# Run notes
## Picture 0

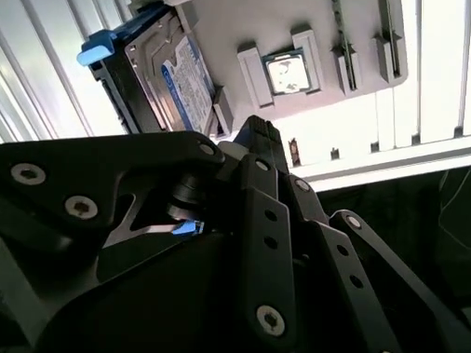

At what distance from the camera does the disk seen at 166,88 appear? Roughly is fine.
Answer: Somewhere near 214mm.
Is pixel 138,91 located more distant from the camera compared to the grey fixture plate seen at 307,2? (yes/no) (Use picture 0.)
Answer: No.
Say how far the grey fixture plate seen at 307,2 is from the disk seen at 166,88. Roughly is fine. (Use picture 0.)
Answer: Best guess: 154mm.
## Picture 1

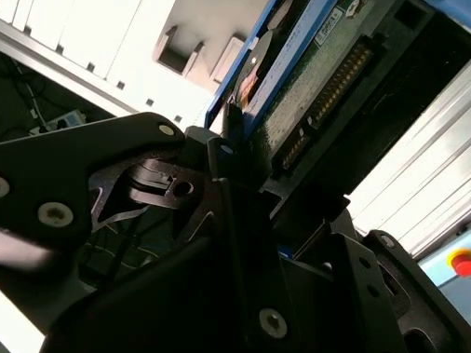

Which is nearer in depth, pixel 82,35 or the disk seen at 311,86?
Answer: The disk seen at 311,86 is the nearer one.
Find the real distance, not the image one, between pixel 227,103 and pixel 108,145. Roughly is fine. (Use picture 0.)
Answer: It's about 255mm.
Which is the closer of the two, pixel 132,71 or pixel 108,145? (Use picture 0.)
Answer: Should be pixel 108,145.
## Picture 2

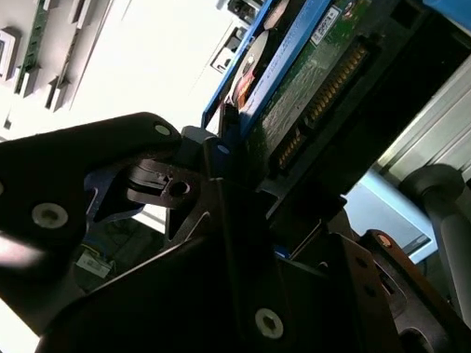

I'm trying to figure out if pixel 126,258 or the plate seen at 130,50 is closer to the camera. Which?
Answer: The plate seen at 130,50.
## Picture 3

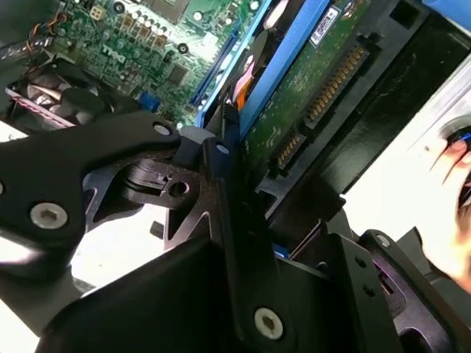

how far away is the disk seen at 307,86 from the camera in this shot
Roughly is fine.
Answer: It's 112mm away.
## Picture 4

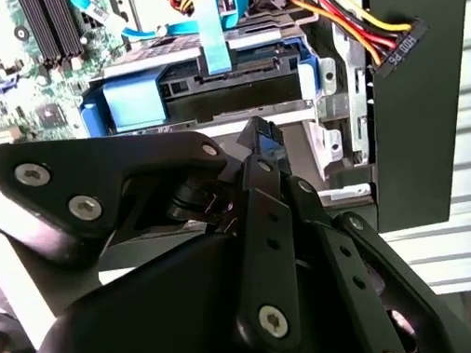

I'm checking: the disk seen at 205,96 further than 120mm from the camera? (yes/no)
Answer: Yes.
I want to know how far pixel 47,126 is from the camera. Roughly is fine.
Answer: Roughly 335mm.
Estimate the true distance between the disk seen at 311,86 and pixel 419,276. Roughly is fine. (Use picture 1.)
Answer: It's about 67mm.
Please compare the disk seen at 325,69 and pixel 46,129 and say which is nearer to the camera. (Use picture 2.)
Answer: The disk seen at 325,69 is in front.
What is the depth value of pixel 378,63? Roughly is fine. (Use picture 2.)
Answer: 95mm from the camera.
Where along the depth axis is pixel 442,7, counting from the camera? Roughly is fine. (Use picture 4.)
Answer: I'd say 137mm.
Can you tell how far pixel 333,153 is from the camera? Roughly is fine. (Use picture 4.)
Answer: Roughly 184mm from the viewpoint.
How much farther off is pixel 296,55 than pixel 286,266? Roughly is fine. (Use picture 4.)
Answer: It's 86mm deeper.
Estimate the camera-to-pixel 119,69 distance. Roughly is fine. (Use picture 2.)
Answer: Depth: 421mm.
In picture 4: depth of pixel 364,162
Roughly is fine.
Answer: 177mm or so.
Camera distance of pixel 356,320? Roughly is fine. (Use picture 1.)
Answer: Looks like 80mm.
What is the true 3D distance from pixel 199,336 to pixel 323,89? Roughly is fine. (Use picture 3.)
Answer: 74mm or so.
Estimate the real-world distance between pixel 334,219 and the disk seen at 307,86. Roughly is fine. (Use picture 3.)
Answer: Around 47mm, point to point.
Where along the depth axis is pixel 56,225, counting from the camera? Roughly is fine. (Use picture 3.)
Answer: Approximately 66mm.
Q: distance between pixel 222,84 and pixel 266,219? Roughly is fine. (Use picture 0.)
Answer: About 258mm.
